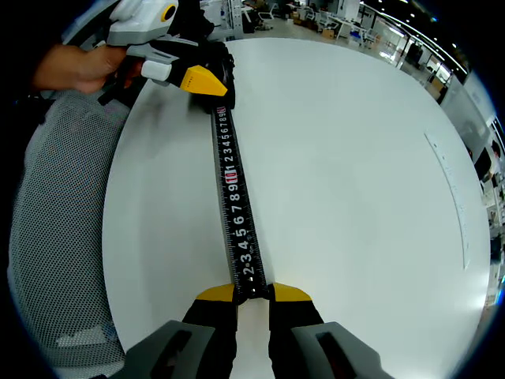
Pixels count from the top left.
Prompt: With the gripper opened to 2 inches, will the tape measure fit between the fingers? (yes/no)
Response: Yes

